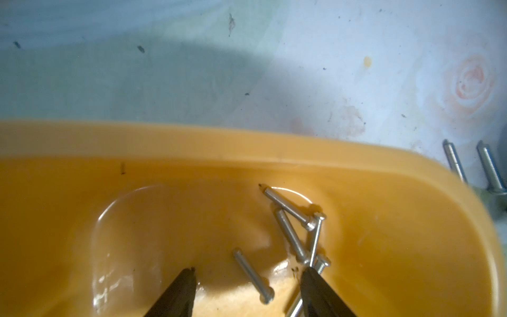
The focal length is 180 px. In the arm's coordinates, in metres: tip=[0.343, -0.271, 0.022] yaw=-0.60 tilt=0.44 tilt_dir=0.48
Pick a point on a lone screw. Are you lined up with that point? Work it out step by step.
Lone screw: at (253, 275)
Spot straight below the gripper: (246, 266)
Gap right in the image ≈ 0.004 m
Gap up in the image ≈ -0.006 m
Image right, in the arm's axes = (cos(yaw), sin(yaw)) = (cos(-0.60), sin(-0.60)) = (0.825, -0.565)
Image up, in the arm's axes = (-sin(yaw), cos(yaw)) = (0.565, 0.825)
Move = gap right · image right + gap up · image up = 0.004 · (0.825, -0.565) + (-0.006) · (0.565, 0.825) = (0.000, -0.007) m
New position = tip + move = (0.343, -0.271) + (0.000, -0.007) = (0.343, -0.278) m
Length of the move = √(0.000² + (-0.007)²) = 0.007 m
Lined up (within 0.02 m)? 0.007 < 0.02, so yes
